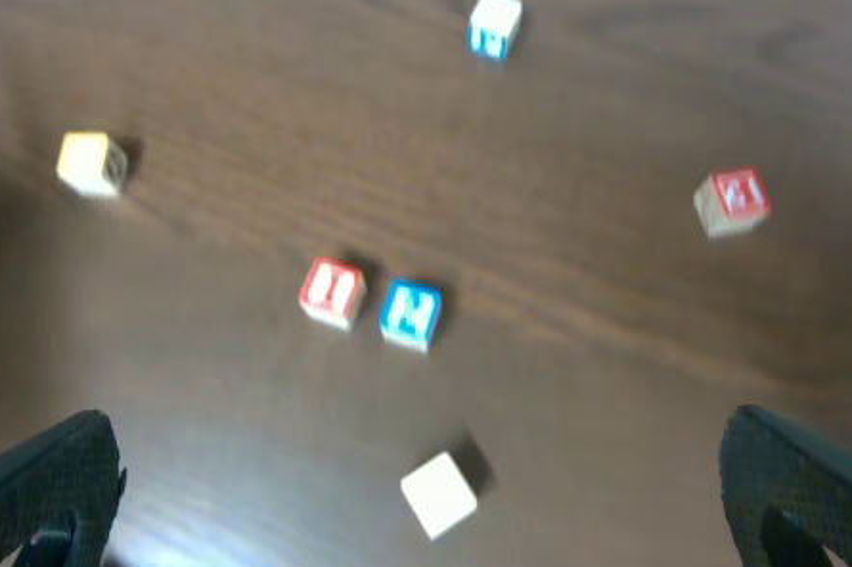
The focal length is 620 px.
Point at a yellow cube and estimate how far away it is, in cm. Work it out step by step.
Position in the image: (90, 158)
Edges: (92, 133), (92, 196)
Size in pixels = 196 - 133 = 63 px
True size: about 4.4 cm
Distance = focal length * true size / size in pixels = 620 * 4.4 / 63 = 43.3 cm
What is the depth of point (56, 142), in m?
0.455
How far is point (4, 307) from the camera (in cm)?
40.9
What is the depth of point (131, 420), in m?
0.378
